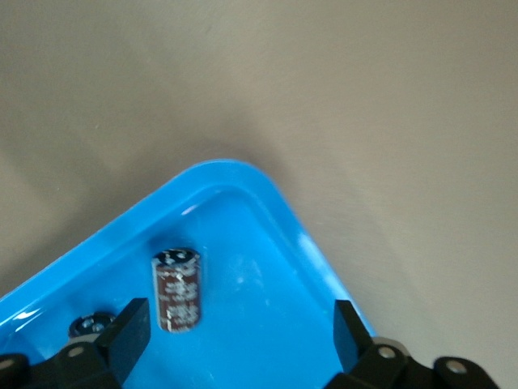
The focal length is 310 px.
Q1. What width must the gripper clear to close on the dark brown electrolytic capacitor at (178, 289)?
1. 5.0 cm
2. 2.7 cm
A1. 2. 2.7 cm

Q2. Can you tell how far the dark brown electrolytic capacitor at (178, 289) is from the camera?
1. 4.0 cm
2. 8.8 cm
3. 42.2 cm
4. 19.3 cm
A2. 4. 19.3 cm

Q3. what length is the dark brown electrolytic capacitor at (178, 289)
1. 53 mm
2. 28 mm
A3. 1. 53 mm

